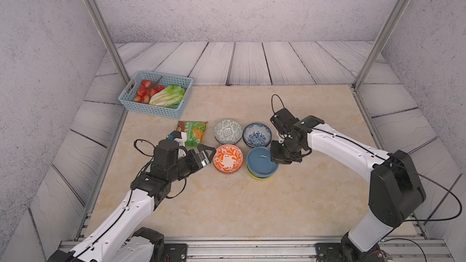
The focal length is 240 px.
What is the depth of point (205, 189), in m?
0.89
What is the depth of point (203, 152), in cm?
73.2
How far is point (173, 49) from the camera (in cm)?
112.1
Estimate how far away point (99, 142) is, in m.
0.99
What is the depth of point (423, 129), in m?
0.85
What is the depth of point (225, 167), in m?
0.92
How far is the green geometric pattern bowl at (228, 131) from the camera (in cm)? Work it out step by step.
Physical size ~ 11.5 cm
Endpoints: (215, 125), (240, 137)
Size in pixels = sqrt((240 - 215)**2 + (137 - 125)**2) = 28 px
Distance = focal length * physical size / size in pixels = 240 * 11.5 / 28 = 98.6 cm
